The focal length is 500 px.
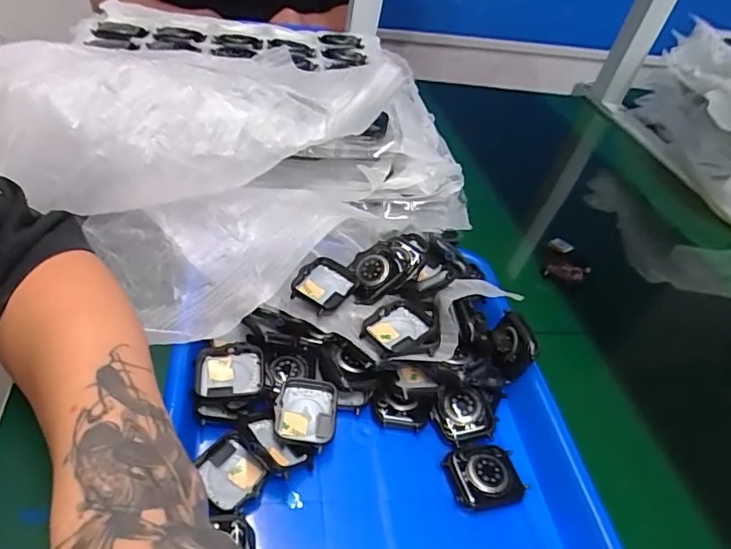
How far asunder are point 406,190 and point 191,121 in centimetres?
17.5

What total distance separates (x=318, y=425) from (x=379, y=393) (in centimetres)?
4.9

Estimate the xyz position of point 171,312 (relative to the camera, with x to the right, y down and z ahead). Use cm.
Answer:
(-13.6, 2.6, 34.1)

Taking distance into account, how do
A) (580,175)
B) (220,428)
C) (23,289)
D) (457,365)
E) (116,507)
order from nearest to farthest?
1. (116,507)
2. (23,289)
3. (220,428)
4. (457,365)
5. (580,175)

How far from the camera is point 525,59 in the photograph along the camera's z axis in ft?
4.79

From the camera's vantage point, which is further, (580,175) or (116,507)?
(580,175)

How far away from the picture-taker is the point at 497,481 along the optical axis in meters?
0.31

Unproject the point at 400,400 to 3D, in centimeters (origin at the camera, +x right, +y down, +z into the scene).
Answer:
(2.2, 8.4, 33.6)

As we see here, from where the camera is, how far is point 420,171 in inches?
16.39

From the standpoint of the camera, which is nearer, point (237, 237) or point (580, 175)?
point (237, 237)

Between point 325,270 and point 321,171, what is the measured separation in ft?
0.29

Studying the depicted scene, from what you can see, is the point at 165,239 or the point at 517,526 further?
the point at 165,239

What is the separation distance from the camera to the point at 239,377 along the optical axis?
0.32 meters

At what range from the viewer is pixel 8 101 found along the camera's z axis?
0.31 metres

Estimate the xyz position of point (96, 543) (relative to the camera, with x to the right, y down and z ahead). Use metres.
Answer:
(-0.079, 0.079, 0.140)

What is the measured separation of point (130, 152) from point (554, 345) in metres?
0.38

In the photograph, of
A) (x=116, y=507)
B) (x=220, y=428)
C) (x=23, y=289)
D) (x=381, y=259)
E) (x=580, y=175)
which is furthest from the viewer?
(x=580, y=175)

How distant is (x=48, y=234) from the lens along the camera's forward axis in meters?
0.27

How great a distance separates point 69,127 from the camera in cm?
31.9

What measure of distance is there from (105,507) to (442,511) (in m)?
0.21

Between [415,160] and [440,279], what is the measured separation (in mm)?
120

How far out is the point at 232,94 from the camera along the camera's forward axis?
1.154ft

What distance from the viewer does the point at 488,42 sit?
1.34 m
